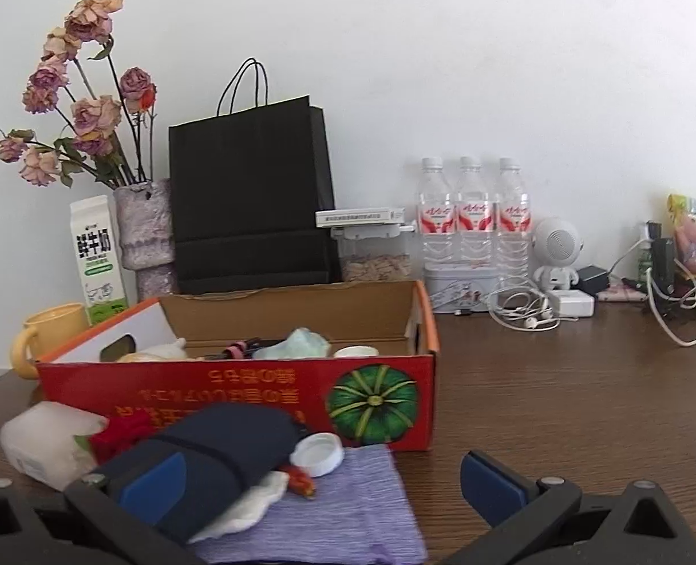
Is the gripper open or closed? The gripper is open.
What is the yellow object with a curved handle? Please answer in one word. Mug
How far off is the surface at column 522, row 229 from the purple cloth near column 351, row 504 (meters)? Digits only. 0.547
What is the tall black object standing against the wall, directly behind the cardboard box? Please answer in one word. Bag
